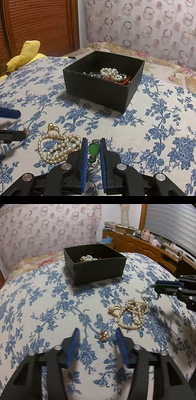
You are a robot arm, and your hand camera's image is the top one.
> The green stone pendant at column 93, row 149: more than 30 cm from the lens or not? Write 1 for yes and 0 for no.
0
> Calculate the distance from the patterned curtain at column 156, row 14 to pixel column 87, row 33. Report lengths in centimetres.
Best guess: 127.0 cm.
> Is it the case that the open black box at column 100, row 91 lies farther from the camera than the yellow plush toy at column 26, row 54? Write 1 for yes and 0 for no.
0
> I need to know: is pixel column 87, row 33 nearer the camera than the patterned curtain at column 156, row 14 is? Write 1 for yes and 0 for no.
0
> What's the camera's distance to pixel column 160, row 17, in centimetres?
That's 145.8 cm.
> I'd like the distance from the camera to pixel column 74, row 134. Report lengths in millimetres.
Close to 178 mm.
